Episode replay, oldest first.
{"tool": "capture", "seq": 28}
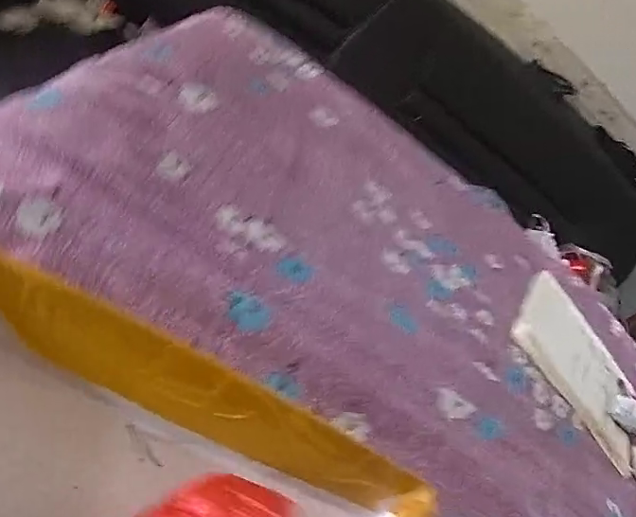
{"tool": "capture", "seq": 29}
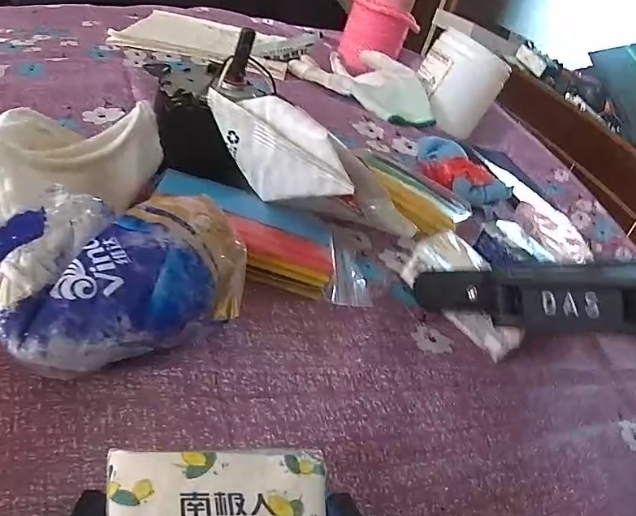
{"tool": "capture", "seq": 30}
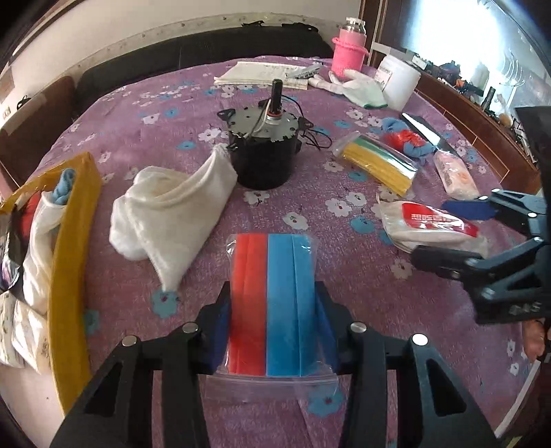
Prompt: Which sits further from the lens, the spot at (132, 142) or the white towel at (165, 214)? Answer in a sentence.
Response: In terms of distance to the camera, between the white towel at (165, 214) and the spot at (132, 142) the larger belongs to the spot at (132, 142).

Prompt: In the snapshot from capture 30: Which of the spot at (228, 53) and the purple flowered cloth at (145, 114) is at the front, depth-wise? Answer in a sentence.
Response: Of the two, the spot at (228, 53) and the purple flowered cloth at (145, 114), the one nearest the camera is the purple flowered cloth at (145, 114).

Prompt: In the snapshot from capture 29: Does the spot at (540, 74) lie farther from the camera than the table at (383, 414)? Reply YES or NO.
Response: YES

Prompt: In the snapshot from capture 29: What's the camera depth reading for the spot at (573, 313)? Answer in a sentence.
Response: Along the camera's viewing axis, the spot at (573, 313) is 5.9 in out.

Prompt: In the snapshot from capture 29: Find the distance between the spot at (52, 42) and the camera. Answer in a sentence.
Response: The distance between the lens and the spot at (52, 42) is 16.8 in.

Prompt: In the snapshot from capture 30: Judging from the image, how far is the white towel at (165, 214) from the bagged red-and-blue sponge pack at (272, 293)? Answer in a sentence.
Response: As the crow flies, the white towel at (165, 214) to the bagged red-and-blue sponge pack at (272, 293) is 3.1 in.

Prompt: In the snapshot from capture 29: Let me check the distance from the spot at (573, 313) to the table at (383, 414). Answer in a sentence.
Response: The estimated distance from the table at (383, 414) to the spot at (573, 313) is 3.0 in.

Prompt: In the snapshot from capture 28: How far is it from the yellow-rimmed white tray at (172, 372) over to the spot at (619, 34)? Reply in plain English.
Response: Straight-line distance, the yellow-rimmed white tray at (172, 372) to the spot at (619, 34): 68.1 in.

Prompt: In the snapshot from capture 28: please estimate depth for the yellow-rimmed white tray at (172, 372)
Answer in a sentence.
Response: The camera depth at the yellow-rimmed white tray at (172, 372) is 7.8 in.

